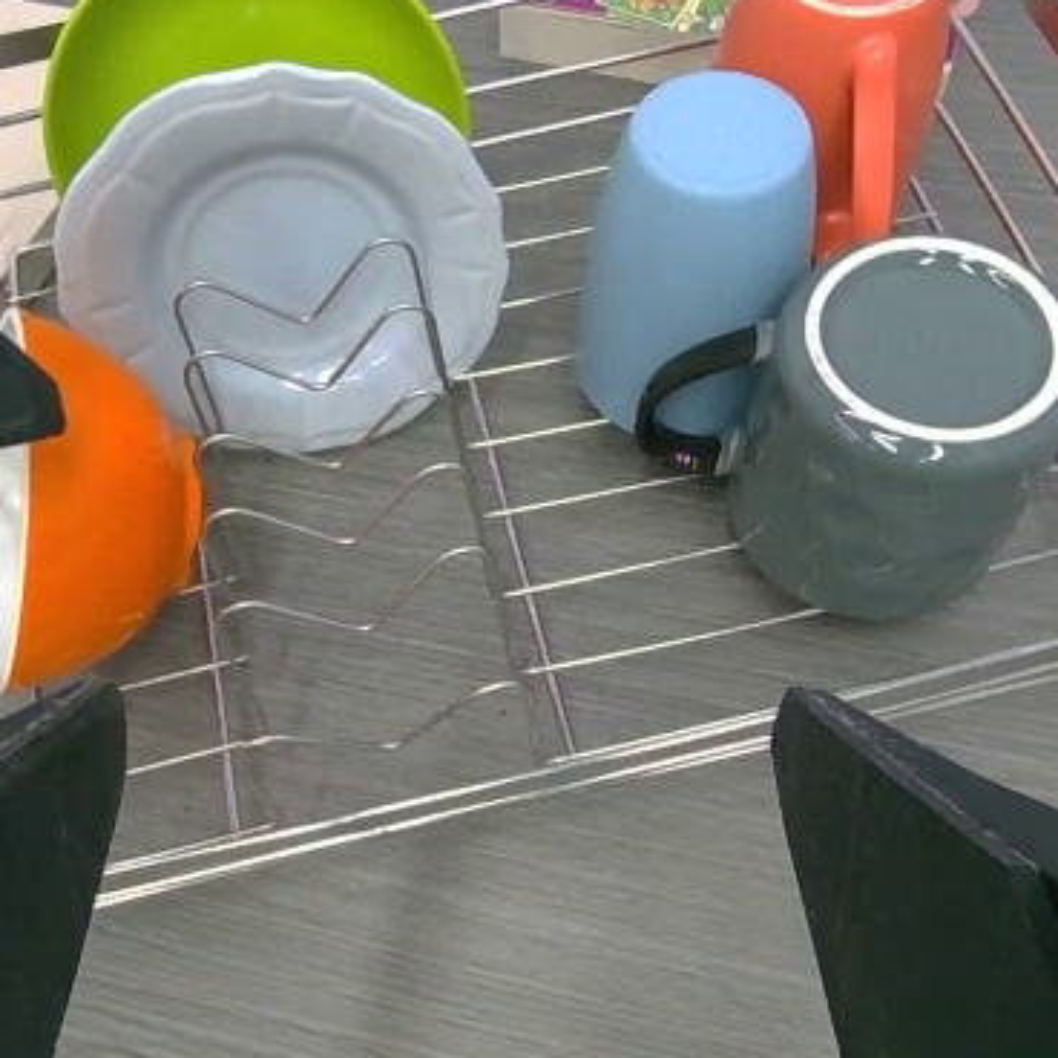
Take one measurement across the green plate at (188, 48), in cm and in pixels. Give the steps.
True size ≈ 12.4 cm
Edges: (49, 68), (430, 14)
Size in the image = √((430 − 49)² + (68 − 14)²) = 385 px
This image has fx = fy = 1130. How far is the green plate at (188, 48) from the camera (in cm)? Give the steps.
Distance = focal length × true size ÷ size in the image = 1130 × 12.4 ÷ 385 = 36.4 cm
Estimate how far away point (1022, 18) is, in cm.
50.8
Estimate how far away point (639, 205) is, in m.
0.32
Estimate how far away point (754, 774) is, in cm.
37.0
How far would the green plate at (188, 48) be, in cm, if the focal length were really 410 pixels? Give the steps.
Distance = focal length × true size ÷ size in the image = 410 × 12.4 ÷ 385 = 13.2 cm
